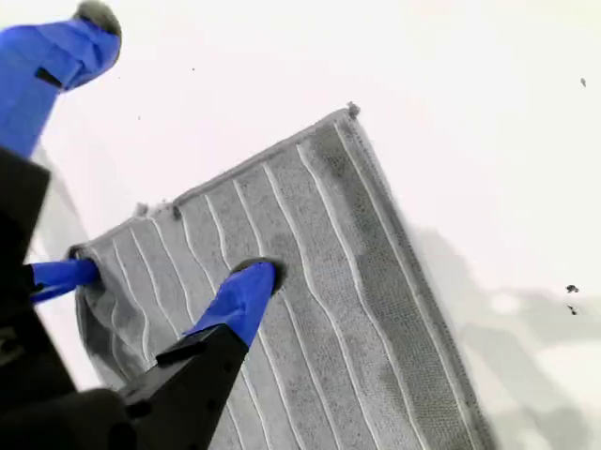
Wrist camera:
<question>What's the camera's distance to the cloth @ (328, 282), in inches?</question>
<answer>9.0 in or so.</answer>
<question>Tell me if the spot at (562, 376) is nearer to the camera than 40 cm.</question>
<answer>Yes.</answer>
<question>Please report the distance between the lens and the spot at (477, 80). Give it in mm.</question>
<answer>It's roughly 169 mm from the lens.</answer>
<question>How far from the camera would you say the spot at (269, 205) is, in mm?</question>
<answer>The depth is 237 mm.</answer>
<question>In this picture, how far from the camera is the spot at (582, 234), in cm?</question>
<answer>Estimated at 16.1 cm.</answer>
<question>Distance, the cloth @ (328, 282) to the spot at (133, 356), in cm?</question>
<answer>It comes to 20.3 cm.</answer>
